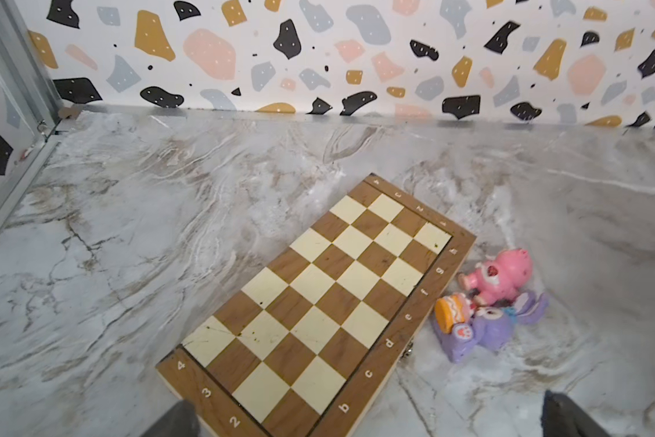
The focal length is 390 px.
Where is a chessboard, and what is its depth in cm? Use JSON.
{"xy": [281, 371], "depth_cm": 25.7}
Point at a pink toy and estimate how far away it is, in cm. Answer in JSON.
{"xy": [498, 276], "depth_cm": 33.1}
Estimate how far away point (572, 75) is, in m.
0.548
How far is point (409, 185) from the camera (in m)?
0.438
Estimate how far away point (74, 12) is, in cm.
43.0
